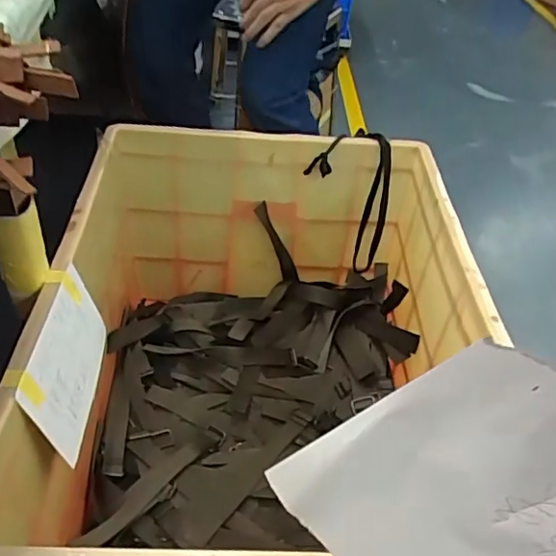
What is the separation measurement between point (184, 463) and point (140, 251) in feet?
1.659

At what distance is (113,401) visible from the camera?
1031mm

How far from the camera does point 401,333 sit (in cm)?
107.1

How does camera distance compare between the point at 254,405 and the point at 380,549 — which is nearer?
the point at 380,549

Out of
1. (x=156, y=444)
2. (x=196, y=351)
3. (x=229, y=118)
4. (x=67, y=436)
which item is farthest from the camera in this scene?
(x=229, y=118)

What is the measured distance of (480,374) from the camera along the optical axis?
1.077ft

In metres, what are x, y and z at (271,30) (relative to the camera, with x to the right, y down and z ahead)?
(-0.012, -0.438, 1.041)

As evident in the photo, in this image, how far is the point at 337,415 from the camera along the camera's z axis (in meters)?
1.051

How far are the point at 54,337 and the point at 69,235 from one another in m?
0.185

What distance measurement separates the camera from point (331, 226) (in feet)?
4.072

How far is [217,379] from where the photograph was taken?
110.2 cm

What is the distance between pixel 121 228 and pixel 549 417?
1.032 meters

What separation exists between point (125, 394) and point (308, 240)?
515mm

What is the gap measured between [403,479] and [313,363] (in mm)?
818

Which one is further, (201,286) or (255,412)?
(201,286)

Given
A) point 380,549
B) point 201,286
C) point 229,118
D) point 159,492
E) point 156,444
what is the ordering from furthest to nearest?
point 229,118, point 201,286, point 156,444, point 159,492, point 380,549

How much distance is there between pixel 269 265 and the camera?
4.310 ft

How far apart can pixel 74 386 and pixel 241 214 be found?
59.4 cm

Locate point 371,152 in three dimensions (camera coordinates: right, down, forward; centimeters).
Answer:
(18.3, -24.4, 113.8)

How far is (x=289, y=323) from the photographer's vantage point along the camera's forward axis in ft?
3.955

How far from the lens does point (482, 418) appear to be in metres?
0.336

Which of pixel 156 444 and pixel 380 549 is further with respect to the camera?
pixel 156 444

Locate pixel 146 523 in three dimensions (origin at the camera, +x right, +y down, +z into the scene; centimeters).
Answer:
(-21.3, 39.8, 88.9)
